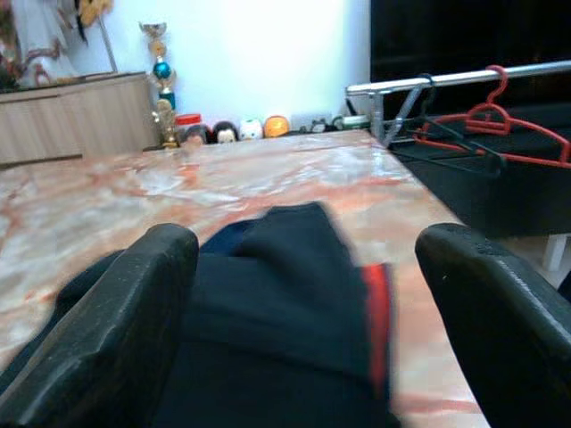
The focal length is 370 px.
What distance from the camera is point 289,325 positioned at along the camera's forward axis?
0.15 m

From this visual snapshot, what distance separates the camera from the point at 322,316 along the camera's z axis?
0.528 ft

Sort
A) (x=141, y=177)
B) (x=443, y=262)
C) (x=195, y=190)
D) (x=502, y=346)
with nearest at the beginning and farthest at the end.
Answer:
(x=502, y=346) → (x=443, y=262) → (x=195, y=190) → (x=141, y=177)

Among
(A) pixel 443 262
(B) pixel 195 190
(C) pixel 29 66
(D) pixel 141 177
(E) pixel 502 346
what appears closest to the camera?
(E) pixel 502 346

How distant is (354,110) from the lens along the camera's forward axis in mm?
1436

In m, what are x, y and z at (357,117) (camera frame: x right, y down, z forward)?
(0.271, -0.377, 1.406)

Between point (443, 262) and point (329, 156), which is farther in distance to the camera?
point (329, 156)

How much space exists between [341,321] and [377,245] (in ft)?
0.63

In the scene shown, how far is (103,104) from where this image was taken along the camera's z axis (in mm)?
1055

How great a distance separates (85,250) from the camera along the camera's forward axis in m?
0.41

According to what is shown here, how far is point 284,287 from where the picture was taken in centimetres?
16.4

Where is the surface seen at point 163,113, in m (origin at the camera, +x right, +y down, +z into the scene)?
(-0.462, -0.375, 1.347)

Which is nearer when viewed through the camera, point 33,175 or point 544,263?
point 33,175

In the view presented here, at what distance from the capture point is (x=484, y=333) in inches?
2.91

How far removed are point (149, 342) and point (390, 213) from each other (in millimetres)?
368

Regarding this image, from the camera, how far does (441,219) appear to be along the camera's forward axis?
14.95 inches

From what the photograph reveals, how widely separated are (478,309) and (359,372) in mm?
93

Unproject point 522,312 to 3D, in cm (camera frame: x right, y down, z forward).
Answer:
(4.2, 1.8, 6.4)

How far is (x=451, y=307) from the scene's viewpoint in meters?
0.09

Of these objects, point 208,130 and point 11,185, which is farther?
point 208,130

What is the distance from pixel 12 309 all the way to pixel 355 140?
0.61 metres
